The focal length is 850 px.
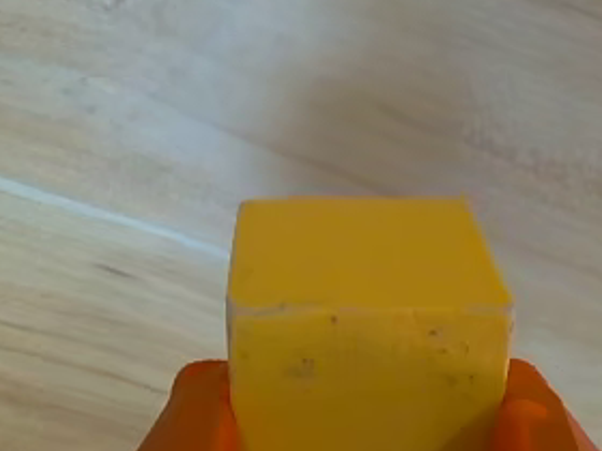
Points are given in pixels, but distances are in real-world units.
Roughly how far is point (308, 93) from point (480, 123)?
4.0 centimetres

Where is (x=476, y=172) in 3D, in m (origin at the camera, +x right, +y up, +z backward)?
(0.041, 0.012, -0.200)

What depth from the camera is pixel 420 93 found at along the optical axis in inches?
7.64

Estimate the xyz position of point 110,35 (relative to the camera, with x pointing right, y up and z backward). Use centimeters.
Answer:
(-4.2, 4.1, -19.3)

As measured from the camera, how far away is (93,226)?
0.209m

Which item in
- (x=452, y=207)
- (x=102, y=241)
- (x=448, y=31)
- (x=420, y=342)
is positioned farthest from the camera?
(x=102, y=241)

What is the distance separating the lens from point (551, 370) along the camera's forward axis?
21.6 cm

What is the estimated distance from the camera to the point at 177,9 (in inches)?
7.51

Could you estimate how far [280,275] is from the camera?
0.127m

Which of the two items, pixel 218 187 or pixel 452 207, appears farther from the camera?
pixel 218 187

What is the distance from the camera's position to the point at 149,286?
0.214 m

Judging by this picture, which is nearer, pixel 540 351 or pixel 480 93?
pixel 480 93

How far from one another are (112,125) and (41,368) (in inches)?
2.76

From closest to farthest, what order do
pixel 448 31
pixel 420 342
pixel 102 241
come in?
1. pixel 420 342
2. pixel 448 31
3. pixel 102 241

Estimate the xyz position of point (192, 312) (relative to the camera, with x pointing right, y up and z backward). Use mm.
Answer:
(-28, -22, -216)

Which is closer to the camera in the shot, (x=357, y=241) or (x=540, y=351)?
(x=357, y=241)

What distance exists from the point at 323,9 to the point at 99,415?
121 millimetres

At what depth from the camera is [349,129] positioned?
198mm

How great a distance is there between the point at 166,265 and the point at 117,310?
0.74 inches

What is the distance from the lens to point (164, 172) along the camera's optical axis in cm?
20.3

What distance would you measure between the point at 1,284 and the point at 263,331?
0.119 m

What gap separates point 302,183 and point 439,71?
0.040 metres

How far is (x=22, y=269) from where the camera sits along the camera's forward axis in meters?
0.214
